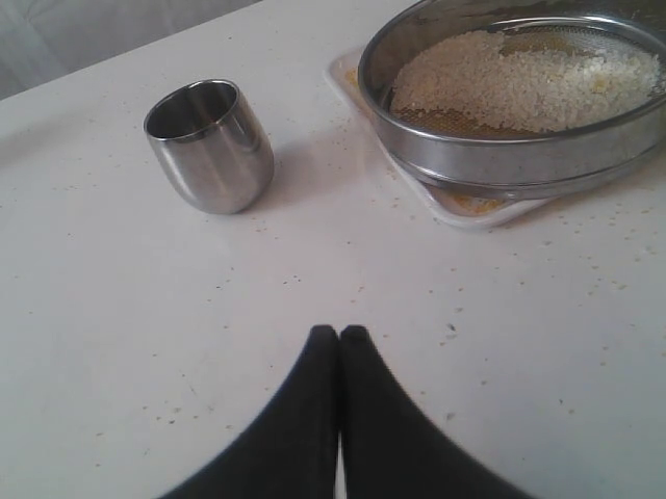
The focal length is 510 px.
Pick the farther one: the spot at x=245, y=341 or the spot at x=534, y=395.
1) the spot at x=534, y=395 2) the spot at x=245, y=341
2
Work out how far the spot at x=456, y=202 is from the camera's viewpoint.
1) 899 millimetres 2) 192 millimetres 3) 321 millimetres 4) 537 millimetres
3
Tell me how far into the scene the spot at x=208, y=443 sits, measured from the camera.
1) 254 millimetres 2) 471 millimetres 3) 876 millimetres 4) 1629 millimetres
1
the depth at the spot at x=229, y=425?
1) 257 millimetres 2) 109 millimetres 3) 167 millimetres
1
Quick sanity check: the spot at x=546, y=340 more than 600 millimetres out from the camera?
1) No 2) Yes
1
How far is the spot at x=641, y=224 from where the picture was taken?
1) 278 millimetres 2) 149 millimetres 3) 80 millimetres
1
